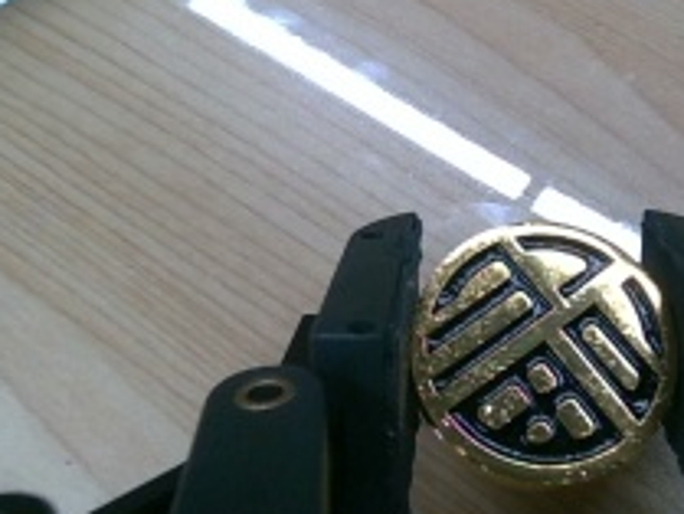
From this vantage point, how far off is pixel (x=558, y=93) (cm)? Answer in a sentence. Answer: The distance from the camera to pixel (x=558, y=93) is 13 cm.
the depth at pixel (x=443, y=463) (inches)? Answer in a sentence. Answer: Looking through the camera, pixel (x=443, y=463) is about 4 in away.
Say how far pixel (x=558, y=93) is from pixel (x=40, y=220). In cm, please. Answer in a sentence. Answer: A string stretched from pixel (x=558, y=93) to pixel (x=40, y=220) would measure 10 cm.
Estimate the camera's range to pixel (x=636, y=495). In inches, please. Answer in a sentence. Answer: The estimated depth of pixel (x=636, y=495) from the camera is 4 in.
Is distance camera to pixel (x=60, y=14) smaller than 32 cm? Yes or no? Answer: Yes.
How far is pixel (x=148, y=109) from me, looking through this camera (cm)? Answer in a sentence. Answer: From where the picture was taken, pixel (x=148, y=109) is about 14 cm away.
